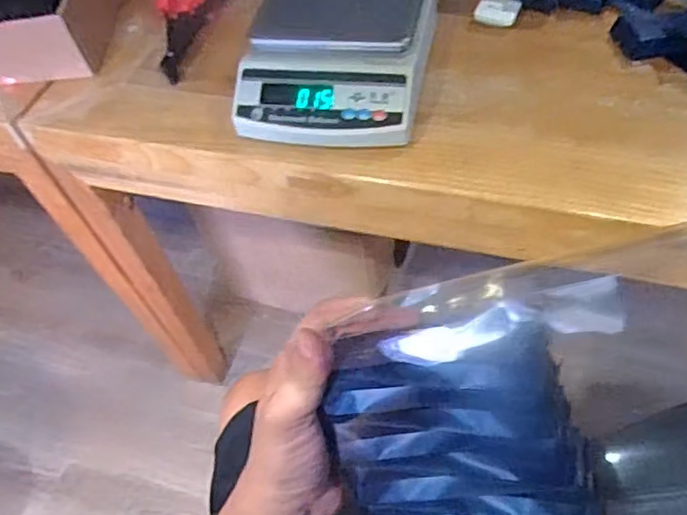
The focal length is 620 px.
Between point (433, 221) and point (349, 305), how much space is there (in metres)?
0.279

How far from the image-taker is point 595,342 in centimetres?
128.3

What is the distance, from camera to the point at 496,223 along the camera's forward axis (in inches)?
24.71

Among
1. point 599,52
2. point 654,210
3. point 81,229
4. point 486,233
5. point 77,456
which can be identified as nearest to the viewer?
point 654,210

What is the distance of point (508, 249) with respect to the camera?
646 mm

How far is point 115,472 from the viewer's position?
1.223 m

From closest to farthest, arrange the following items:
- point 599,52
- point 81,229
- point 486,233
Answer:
point 486,233
point 599,52
point 81,229

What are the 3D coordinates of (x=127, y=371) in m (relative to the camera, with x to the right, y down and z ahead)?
(-0.455, 0.245, 1.365)

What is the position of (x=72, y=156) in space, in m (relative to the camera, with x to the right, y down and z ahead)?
(-0.314, -0.117, 0.767)

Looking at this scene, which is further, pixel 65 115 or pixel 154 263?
pixel 154 263

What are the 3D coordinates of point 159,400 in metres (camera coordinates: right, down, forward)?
(-0.388, 0.307, 1.353)

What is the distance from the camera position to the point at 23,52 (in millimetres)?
764

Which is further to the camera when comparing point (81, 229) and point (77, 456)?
point (77, 456)

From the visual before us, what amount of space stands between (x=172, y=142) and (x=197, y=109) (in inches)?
1.94

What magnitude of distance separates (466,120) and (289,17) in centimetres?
22.8

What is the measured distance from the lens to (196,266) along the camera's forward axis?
58.96 inches

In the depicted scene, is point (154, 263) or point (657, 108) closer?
point (657, 108)

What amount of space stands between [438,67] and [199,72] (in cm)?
28.3

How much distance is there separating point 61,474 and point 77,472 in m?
0.030

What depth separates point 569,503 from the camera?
1.025 ft

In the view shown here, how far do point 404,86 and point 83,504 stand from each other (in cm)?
102.7

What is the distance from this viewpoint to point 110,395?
1318mm

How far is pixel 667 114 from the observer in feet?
2.096
